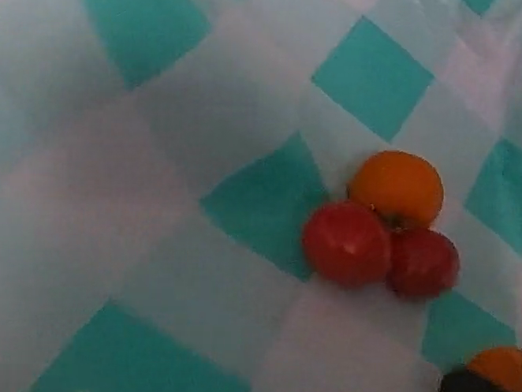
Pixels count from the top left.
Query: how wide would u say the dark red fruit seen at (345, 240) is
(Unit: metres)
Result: 0.04 m
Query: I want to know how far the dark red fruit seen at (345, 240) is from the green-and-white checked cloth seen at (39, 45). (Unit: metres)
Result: 0.13 m
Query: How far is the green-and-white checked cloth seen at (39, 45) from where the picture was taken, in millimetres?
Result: 121 mm
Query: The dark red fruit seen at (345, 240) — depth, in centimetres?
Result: 19 cm
